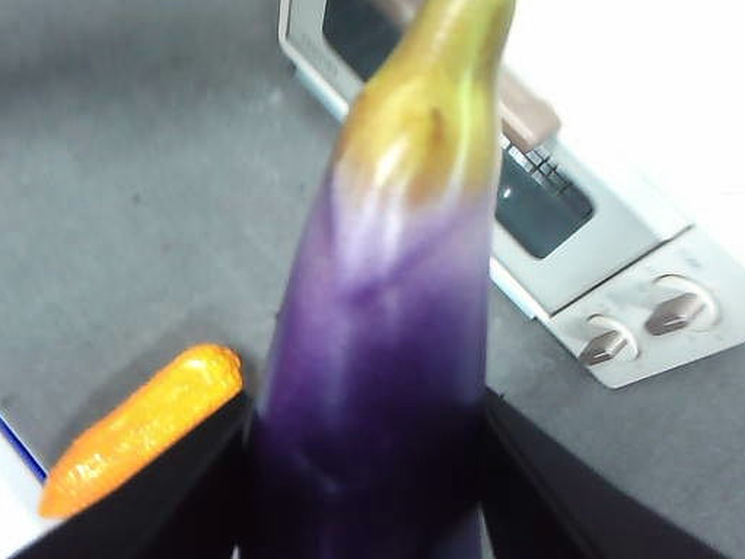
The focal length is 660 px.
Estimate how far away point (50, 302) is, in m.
0.45
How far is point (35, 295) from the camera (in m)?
0.45
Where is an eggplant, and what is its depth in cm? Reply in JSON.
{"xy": [384, 343], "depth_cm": 8.9}
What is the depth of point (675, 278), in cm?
34.4
